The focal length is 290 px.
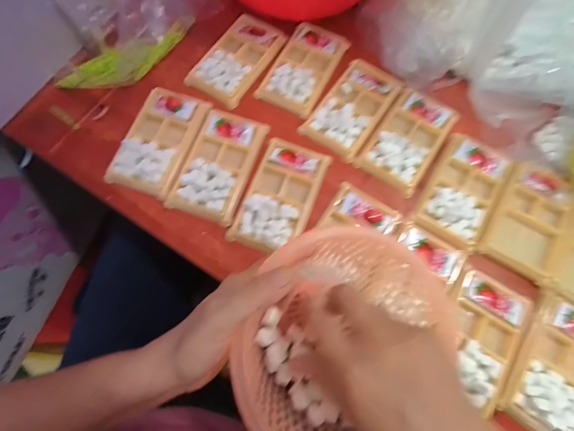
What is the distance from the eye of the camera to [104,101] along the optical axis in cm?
37.9

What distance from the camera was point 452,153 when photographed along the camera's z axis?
361 millimetres

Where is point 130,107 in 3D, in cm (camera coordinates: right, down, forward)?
(-20.5, -14.2, 38.0)

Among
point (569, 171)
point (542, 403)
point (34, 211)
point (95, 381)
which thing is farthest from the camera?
point (34, 211)

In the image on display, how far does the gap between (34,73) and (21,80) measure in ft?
0.09

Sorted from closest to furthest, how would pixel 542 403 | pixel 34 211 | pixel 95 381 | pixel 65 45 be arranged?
pixel 95 381 → pixel 542 403 → pixel 65 45 → pixel 34 211

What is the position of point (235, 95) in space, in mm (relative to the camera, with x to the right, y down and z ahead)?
(-67, -156, 378)

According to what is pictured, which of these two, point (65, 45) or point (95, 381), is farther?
point (65, 45)

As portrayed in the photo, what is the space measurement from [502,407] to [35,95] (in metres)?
0.63

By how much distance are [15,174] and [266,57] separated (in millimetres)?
390

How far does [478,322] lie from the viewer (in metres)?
0.30

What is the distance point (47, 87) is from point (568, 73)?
0.68 meters

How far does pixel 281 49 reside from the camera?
397mm

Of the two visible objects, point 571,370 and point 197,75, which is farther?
point 197,75

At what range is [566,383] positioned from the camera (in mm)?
287

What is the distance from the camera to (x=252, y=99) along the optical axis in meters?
0.38

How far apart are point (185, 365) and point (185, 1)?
44.3 cm

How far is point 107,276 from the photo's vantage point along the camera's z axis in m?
0.42

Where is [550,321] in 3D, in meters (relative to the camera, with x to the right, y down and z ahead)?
(0.275, 0.111, 0.303)

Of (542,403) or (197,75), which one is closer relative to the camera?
(542,403)

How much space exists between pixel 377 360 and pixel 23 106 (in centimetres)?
47.9

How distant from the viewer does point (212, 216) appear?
333 mm

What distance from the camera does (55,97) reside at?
384 millimetres
